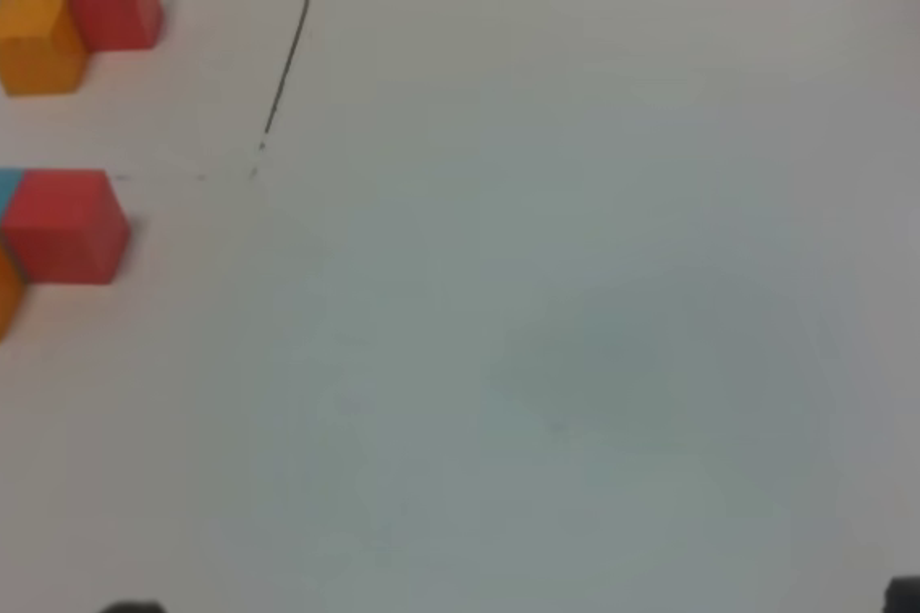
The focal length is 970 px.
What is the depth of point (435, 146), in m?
0.50
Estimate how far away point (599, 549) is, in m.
0.36
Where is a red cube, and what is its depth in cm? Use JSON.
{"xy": [65, 230], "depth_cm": 42.1}
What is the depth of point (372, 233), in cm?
46.3
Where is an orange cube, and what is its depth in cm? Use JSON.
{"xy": [33, 44], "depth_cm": 50.2}
